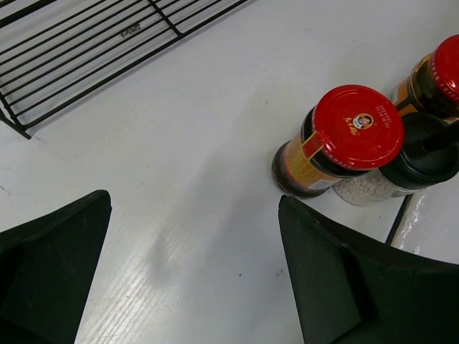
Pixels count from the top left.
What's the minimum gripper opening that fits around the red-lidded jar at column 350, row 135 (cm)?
6.0
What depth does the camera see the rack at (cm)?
38.0
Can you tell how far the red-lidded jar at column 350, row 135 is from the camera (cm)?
22.0
